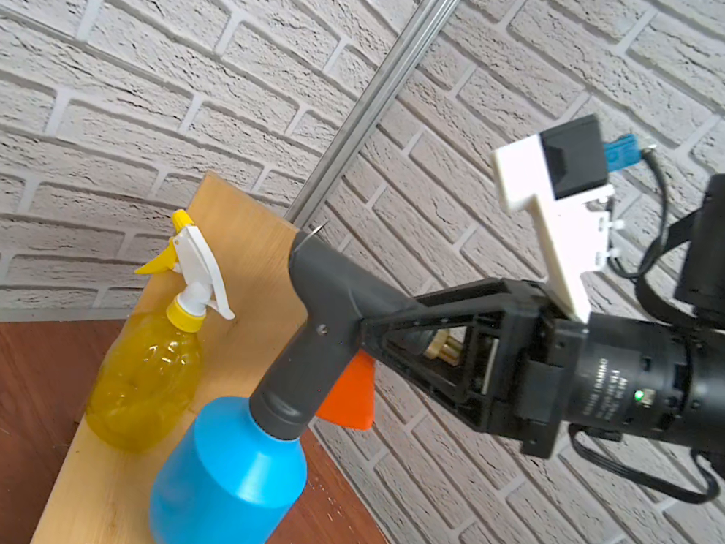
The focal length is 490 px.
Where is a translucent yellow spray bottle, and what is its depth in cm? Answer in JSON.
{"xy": [148, 374], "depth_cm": 42.3}
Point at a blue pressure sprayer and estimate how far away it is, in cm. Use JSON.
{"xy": [232, 481], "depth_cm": 32.2}
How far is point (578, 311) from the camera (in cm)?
23.2
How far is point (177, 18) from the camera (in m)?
0.49
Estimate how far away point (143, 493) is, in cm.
43.7
